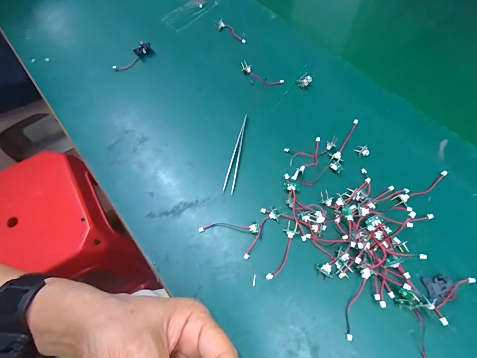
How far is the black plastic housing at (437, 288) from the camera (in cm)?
24.2
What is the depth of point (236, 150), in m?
0.31
